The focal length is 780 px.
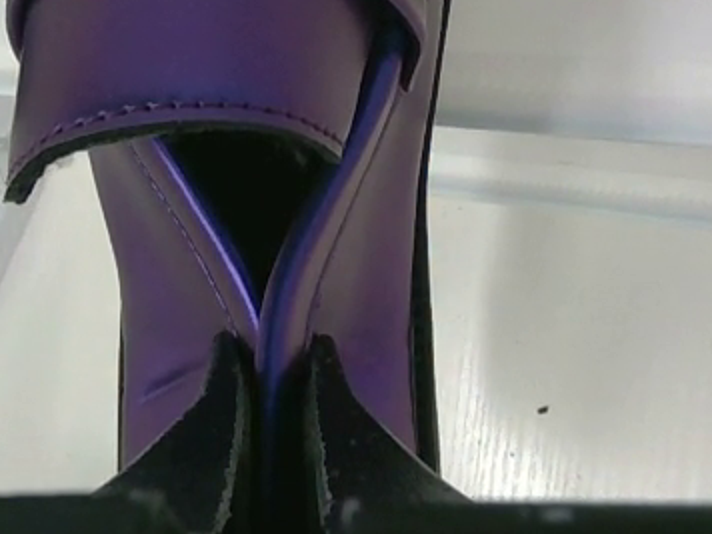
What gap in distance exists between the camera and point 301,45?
0.12 m

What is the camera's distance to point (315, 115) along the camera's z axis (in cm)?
11.6

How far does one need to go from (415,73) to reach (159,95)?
2.02 inches

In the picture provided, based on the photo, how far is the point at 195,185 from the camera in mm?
129

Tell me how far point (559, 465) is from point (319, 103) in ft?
0.84

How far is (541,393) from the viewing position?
13.23 inches

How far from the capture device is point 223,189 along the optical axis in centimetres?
13.1

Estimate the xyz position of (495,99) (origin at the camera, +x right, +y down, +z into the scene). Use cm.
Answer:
(3.3, -4.1, 19.0)

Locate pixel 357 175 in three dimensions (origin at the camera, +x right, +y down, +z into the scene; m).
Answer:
(0.000, -0.015, 0.128)

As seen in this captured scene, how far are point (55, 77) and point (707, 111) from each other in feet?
0.44

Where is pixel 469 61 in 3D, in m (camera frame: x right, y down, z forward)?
(0.027, -0.051, 0.193)

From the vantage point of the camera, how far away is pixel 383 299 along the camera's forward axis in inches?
5.71

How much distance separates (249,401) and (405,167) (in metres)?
0.06

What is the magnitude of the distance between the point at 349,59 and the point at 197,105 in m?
0.03

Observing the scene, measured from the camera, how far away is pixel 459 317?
1.157ft

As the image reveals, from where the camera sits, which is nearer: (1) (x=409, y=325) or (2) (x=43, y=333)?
(1) (x=409, y=325)

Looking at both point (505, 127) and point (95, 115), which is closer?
point (95, 115)

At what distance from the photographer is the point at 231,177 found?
13.0cm

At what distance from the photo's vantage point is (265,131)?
4.40 inches

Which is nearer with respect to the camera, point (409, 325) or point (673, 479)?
point (409, 325)

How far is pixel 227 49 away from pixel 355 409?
0.05m

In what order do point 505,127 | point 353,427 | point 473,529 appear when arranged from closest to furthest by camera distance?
1. point 473,529
2. point 353,427
3. point 505,127

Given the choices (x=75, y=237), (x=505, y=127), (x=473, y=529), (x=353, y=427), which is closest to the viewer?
(x=473, y=529)
